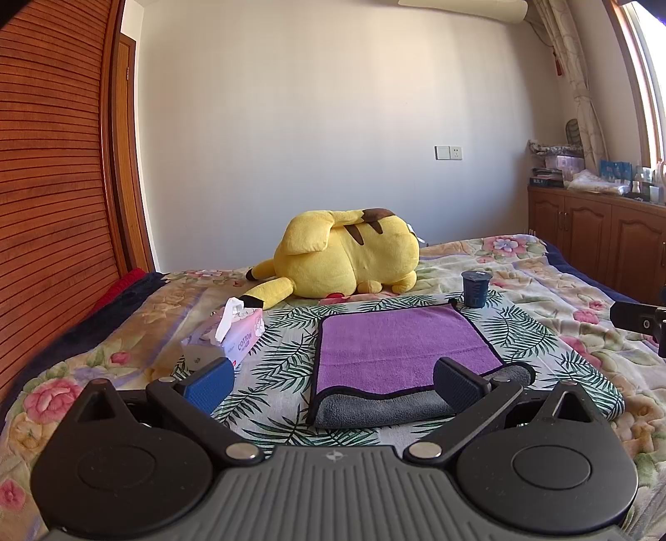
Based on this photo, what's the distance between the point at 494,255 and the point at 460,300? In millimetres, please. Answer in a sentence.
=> The estimated distance from the point at 460,300 to the point at 494,255 is 445 mm.
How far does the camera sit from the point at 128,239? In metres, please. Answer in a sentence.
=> Along the camera's viewing axis, the point at 128,239 is 0.822 m out.
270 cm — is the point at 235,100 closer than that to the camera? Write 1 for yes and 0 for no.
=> 1
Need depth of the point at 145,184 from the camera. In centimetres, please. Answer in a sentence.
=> From where the picture was taken, the point at 145,184 is about 162.4 cm away.
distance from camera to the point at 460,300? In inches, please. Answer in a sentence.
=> The distance between the lens and the point at 460,300 is 25.7 in.
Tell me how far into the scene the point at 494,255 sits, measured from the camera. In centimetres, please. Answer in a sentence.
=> Along the camera's viewing axis, the point at 494,255 is 97.5 cm out.
